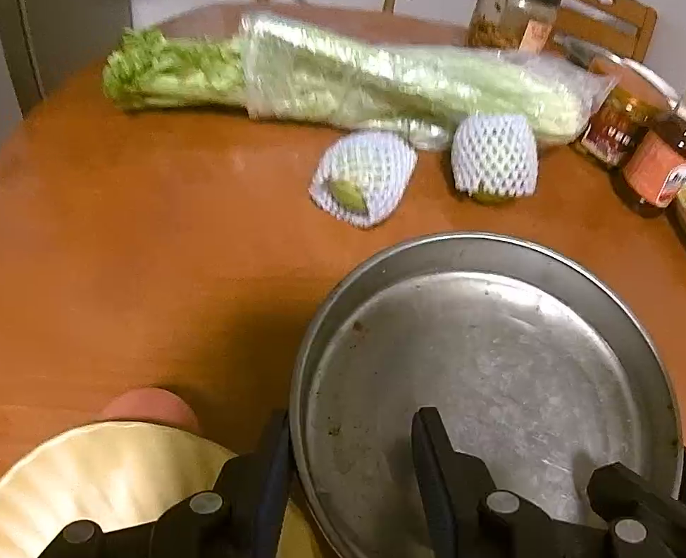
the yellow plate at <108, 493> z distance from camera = 13.4 cm
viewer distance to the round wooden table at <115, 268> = 23.1 cm
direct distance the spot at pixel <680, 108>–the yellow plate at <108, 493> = 48.0 cm
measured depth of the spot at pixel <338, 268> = 25.2 cm
